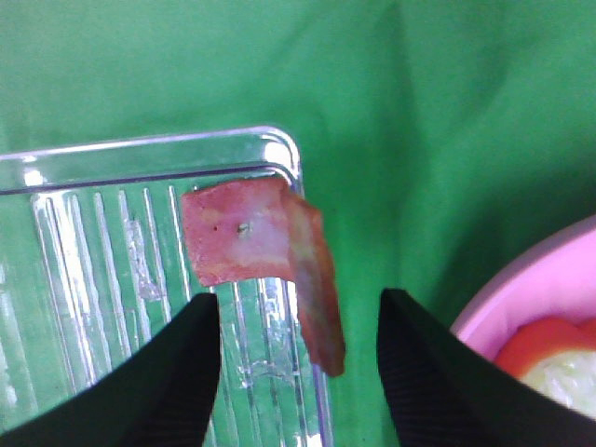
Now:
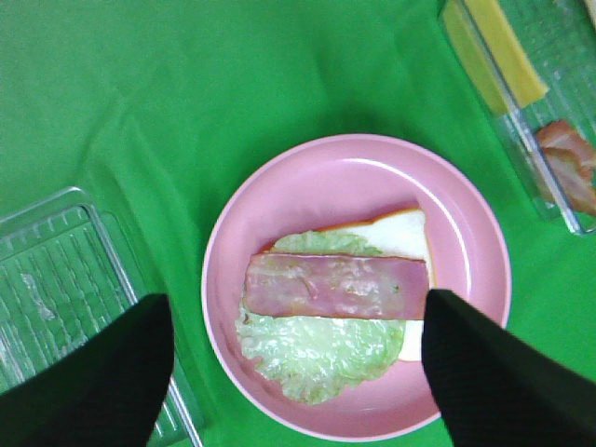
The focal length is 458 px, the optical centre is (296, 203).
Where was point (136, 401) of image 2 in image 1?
on the gripper
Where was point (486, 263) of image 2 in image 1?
out of view
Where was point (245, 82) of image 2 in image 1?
out of view
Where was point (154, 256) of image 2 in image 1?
[342, 261]
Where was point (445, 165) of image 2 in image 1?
out of view
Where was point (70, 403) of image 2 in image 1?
on the gripper
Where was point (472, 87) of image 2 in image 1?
out of view
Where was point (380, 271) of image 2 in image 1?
out of view
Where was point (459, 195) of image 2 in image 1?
out of view
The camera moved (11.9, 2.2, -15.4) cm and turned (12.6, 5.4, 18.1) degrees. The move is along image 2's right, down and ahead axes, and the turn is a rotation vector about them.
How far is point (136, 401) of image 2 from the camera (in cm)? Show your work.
Match in image 1: it moves with the camera, so can't triangulate
Depth by eye: about 9.6 cm
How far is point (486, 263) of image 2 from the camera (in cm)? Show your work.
Match in image 1: out of view, so can't triangulate
Depth by eye: about 32.4 cm
